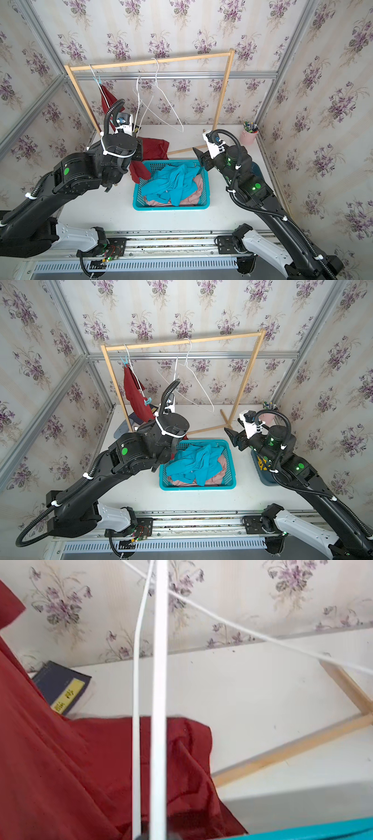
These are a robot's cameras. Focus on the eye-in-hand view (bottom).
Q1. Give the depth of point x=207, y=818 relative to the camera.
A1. Around 532 mm

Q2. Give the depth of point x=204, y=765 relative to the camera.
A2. Around 599 mm

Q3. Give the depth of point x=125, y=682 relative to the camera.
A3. Around 715 mm

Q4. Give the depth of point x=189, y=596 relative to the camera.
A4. Around 702 mm

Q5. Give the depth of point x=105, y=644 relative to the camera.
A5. Around 751 mm

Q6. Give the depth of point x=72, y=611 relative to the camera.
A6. Around 685 mm

